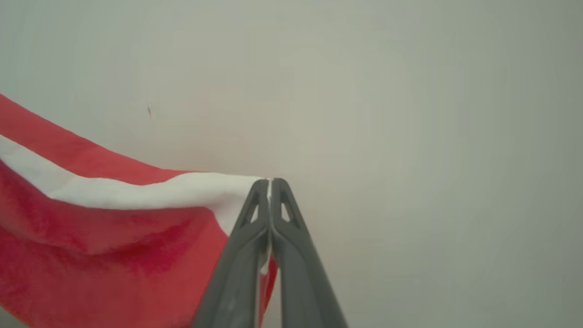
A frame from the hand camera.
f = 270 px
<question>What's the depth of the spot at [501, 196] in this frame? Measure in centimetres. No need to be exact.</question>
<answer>about 24 cm</answer>
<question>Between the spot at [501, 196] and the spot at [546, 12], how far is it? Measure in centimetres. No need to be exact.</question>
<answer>about 15 cm</answer>
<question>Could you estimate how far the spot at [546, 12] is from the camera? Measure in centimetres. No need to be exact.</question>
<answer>about 20 cm</answer>
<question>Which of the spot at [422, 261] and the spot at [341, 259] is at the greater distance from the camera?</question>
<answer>the spot at [341, 259]</answer>
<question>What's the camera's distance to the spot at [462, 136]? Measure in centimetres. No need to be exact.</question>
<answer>about 24 cm</answer>
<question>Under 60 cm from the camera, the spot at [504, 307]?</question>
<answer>yep</answer>
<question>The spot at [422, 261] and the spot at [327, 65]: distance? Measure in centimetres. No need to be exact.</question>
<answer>about 24 cm</answer>
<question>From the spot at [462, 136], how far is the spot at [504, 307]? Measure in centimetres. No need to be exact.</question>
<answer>about 19 cm</answer>
